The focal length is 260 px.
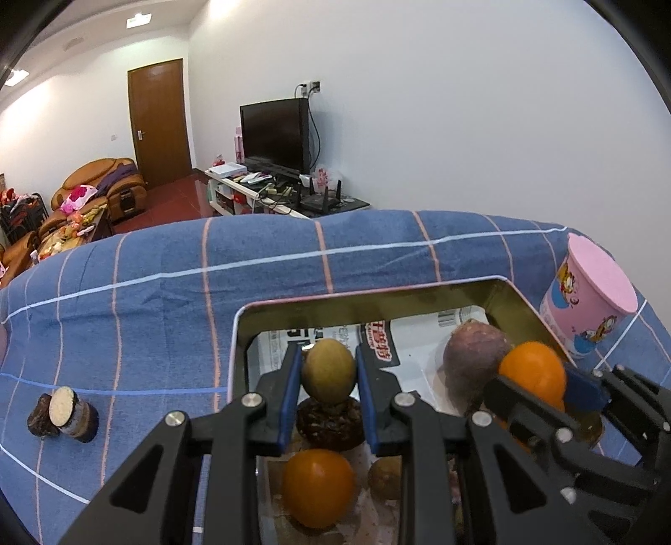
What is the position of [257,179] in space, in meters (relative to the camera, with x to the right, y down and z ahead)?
(-0.451, -0.690, 1.511)

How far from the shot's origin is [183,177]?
341.8 cm

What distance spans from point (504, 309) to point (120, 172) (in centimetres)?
364.0

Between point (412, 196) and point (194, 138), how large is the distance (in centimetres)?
365.0

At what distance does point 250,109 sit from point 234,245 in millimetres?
1771

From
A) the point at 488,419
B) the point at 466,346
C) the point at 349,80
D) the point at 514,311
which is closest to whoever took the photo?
the point at 488,419

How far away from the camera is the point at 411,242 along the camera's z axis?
19.9 centimetres

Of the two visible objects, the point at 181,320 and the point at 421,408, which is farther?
the point at 181,320

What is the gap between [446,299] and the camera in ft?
0.584

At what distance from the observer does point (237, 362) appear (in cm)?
12.0

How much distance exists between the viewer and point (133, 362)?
150 millimetres

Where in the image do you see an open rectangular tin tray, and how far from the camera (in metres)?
[377, 292], 0.159 metres

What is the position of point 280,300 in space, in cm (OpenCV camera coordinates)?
(-2.7, 0.8, 14.6)

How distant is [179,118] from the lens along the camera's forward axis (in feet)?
9.289

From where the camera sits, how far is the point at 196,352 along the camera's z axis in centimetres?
16.4

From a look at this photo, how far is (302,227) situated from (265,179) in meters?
1.478

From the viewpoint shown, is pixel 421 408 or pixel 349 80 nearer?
pixel 421 408

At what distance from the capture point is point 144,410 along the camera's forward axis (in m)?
0.127
